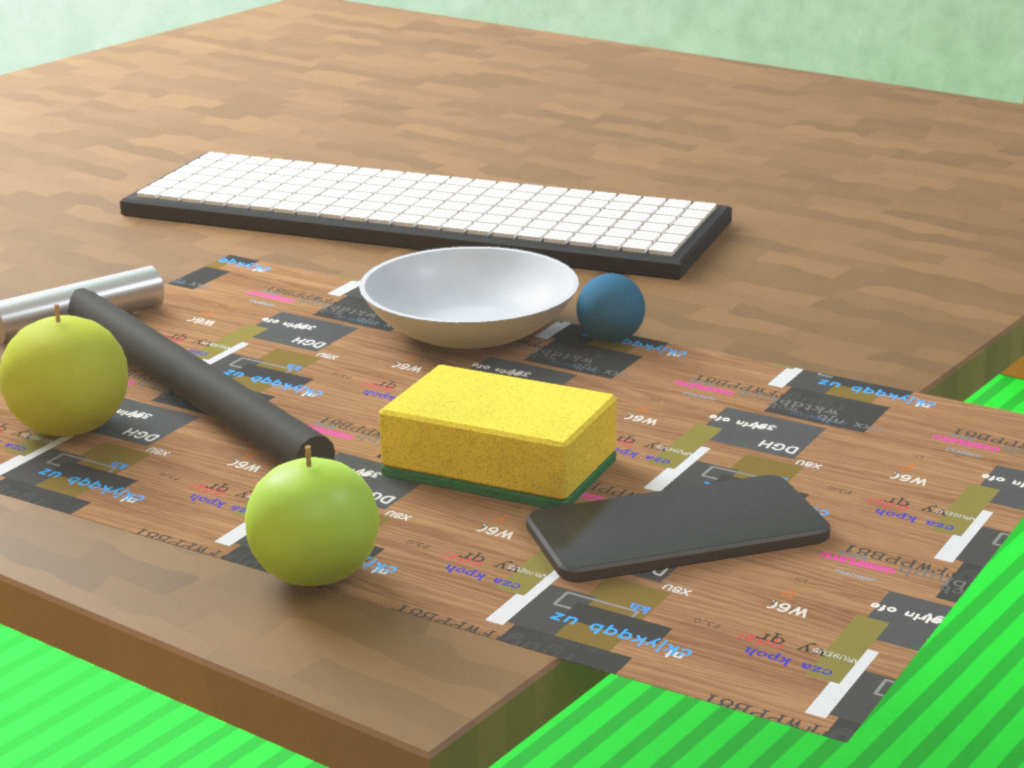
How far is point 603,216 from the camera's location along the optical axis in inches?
55.38

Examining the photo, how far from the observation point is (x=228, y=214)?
4.726ft

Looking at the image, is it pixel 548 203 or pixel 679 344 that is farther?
pixel 548 203

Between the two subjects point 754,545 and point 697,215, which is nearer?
point 754,545

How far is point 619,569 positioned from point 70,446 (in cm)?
33.6

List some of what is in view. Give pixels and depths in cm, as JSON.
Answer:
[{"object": "phone", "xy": [675, 528], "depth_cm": 97.9}, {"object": "hammer", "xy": [168, 359], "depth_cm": 115.3}]

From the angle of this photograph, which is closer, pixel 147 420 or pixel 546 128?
pixel 147 420

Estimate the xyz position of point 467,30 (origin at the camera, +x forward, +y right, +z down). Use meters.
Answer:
(2.025, -0.046, -0.362)

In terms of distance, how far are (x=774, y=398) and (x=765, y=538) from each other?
192mm

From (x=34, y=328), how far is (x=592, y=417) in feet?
1.032

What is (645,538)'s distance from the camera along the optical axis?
97.0 cm

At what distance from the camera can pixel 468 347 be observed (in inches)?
47.65

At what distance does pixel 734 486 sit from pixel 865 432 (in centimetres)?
11.7

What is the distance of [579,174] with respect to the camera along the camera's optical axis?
155.9 centimetres

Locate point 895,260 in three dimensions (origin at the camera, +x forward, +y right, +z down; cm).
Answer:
(136.3, 26.4, -8.5)

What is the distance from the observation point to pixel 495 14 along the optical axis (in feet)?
12.531

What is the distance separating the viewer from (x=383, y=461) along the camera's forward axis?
1053 mm

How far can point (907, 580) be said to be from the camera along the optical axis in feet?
3.098
